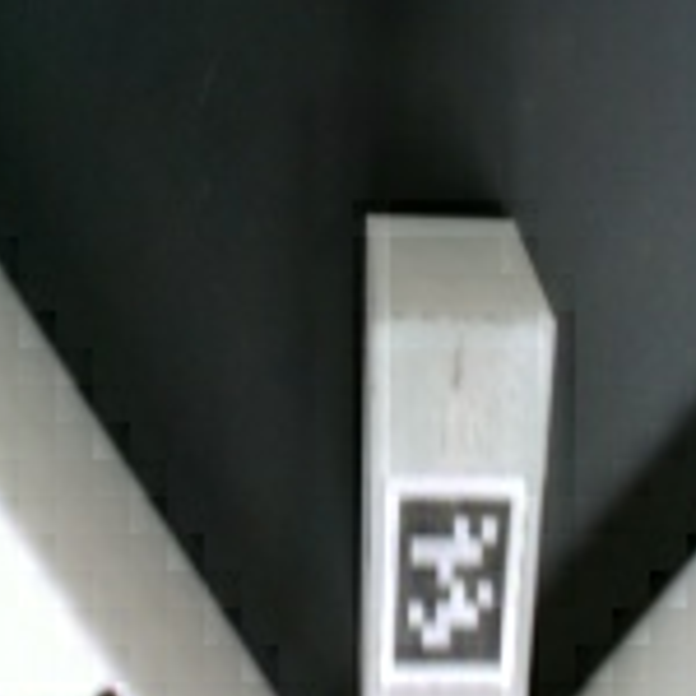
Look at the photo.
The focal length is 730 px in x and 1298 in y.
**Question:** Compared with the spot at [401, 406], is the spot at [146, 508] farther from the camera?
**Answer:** yep

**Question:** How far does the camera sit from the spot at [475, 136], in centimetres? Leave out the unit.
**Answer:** 14.3

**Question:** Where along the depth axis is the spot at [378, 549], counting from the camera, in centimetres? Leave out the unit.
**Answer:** 12.8

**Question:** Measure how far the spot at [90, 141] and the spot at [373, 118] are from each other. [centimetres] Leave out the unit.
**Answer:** 5.3

